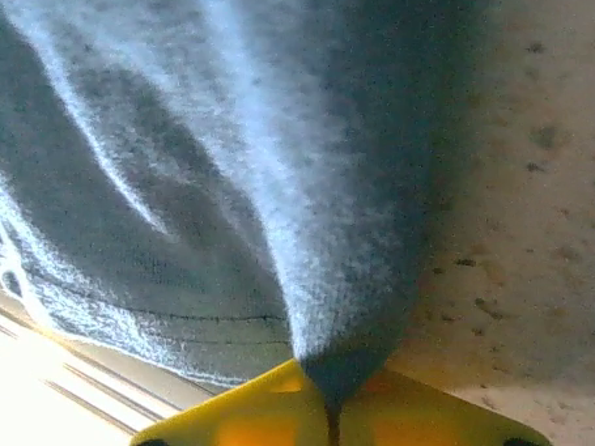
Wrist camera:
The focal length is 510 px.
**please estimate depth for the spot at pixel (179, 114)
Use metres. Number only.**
0.070

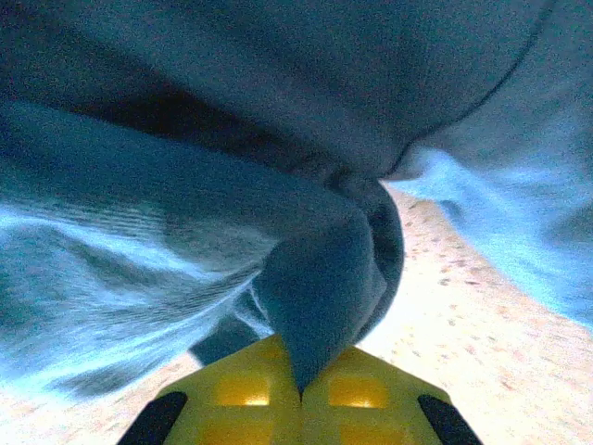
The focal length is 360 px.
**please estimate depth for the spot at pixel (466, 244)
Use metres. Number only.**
0.137

